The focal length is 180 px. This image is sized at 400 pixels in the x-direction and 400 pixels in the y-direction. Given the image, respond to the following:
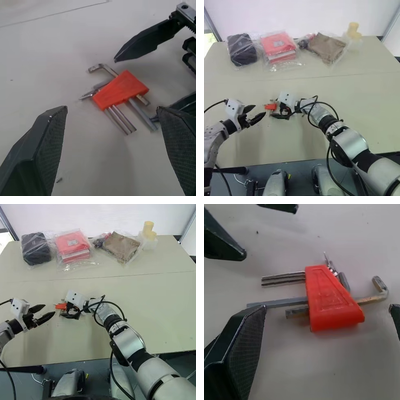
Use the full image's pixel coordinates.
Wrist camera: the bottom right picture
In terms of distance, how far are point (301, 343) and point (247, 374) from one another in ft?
0.12

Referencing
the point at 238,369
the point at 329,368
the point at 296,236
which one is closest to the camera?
the point at 238,369

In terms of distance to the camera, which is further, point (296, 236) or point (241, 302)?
point (296, 236)

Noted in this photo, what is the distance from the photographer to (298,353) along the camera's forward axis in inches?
3.81

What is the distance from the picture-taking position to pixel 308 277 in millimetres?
117

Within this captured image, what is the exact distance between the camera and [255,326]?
8.3 cm

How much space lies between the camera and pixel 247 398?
6.8cm

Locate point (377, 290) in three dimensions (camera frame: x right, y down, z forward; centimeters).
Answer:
(5.3, -0.8, 12.5)

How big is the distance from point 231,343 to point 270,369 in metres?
0.04

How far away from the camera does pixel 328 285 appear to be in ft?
0.36

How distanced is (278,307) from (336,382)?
0.06m

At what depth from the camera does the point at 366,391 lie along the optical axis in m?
0.08

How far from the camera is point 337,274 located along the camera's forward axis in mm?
132

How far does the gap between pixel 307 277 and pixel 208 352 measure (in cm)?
7.5

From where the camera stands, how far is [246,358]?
2.74 inches

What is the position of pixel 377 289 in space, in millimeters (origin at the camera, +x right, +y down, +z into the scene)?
(52, -8, 125)

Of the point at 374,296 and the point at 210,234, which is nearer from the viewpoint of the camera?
the point at 210,234
